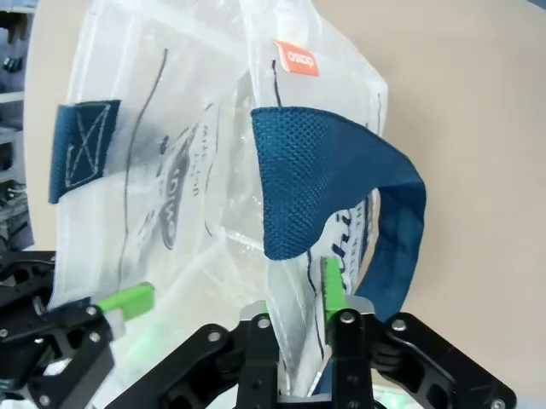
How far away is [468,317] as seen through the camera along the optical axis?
0.353m

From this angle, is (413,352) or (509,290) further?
(509,290)

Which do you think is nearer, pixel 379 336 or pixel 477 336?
pixel 379 336

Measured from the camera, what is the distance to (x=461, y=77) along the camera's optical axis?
300 mm

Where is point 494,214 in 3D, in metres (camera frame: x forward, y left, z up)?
(0.320, -0.284, 0.000)

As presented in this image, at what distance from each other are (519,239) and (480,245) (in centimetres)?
6.0

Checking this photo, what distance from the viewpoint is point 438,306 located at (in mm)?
367

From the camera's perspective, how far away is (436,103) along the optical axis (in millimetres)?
321

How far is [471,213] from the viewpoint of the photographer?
0.332 metres

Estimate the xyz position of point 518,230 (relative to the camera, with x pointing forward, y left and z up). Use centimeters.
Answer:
(30.9, -32.2, -2.1)

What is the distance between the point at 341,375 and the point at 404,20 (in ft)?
1.298

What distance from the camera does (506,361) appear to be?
33.4 cm

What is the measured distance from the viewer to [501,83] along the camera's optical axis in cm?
28.0

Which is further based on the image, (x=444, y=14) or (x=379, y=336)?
(x=444, y=14)

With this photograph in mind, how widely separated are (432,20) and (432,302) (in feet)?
1.205

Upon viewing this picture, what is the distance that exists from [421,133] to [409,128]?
0.016 metres

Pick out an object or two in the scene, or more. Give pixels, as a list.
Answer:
- small orange label (296, 58)

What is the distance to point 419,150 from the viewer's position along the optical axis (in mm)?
342
